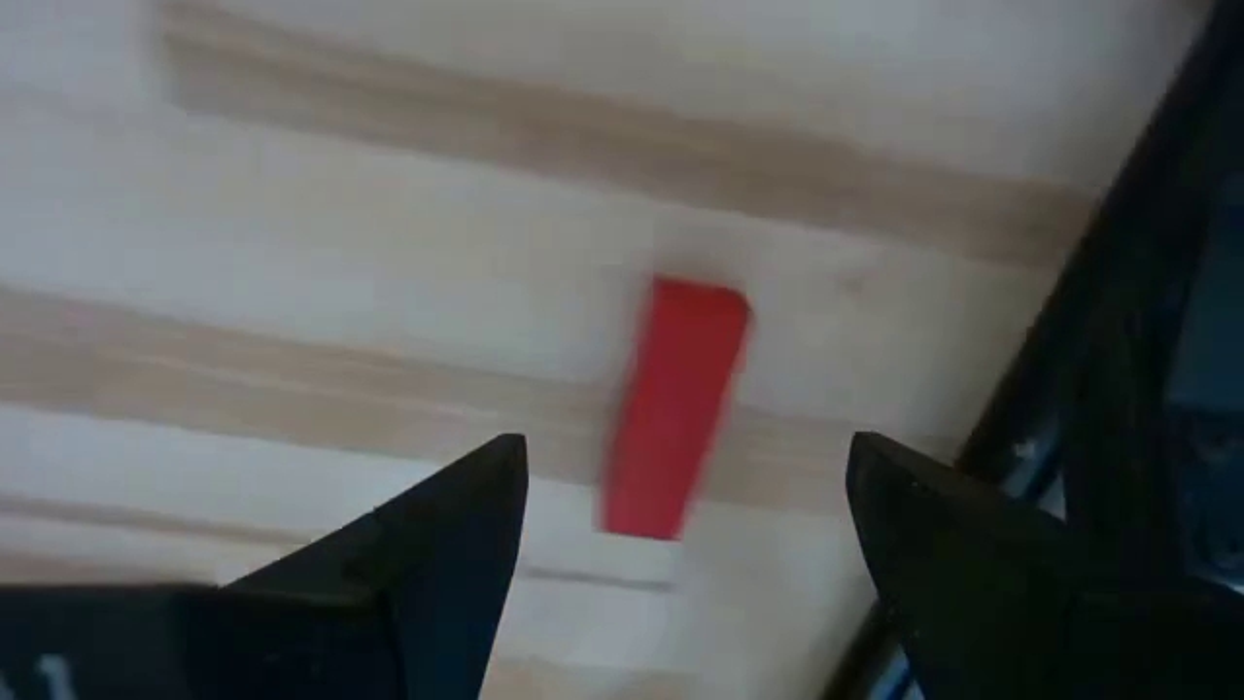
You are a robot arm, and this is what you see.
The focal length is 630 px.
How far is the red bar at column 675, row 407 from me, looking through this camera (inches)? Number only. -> 7
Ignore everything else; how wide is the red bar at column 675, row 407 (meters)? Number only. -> 0.03
